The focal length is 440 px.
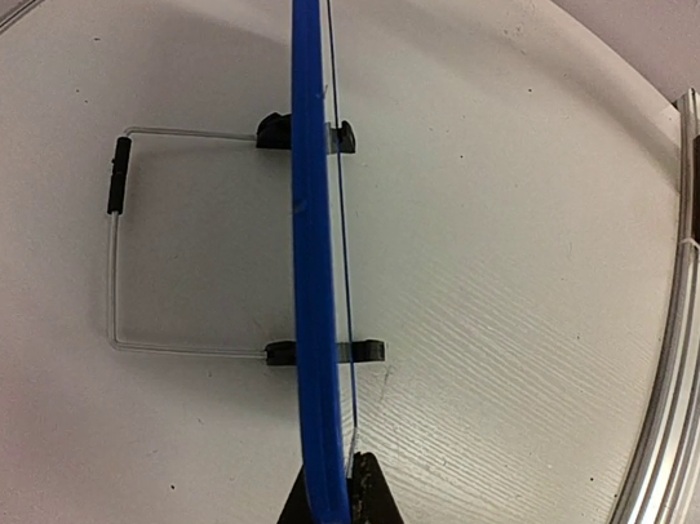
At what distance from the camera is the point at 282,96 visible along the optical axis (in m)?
0.335

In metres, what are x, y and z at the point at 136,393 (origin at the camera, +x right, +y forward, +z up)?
(-0.130, 0.240, -0.081)

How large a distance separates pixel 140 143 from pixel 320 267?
288 millimetres

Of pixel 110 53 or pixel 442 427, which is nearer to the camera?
pixel 442 427

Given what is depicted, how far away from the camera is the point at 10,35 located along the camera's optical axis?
290mm

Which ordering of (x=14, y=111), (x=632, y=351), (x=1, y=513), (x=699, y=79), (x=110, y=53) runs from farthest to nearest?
(x=699, y=79) > (x=632, y=351) > (x=110, y=53) > (x=14, y=111) > (x=1, y=513)

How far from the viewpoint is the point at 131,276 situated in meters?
0.261

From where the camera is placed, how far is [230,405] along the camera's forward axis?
0.830 ft

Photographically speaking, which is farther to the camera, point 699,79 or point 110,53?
point 699,79

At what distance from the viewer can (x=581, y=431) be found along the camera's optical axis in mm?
307

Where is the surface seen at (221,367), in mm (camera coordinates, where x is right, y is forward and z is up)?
(-79, 259, -65)

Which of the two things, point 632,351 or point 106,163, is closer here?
point 106,163

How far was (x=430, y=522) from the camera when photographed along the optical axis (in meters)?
0.258

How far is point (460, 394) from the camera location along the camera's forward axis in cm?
29.2

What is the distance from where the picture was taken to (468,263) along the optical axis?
1.071 ft

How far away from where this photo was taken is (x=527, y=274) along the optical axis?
338mm

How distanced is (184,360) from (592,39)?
633 mm

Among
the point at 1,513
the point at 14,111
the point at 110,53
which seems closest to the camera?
the point at 1,513

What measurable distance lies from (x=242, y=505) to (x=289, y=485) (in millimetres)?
32

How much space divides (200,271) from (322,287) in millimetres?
233

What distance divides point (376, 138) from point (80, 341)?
264 millimetres

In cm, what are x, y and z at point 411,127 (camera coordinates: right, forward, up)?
(5.2, 35.6, 11.3)

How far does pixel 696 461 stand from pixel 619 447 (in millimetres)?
120
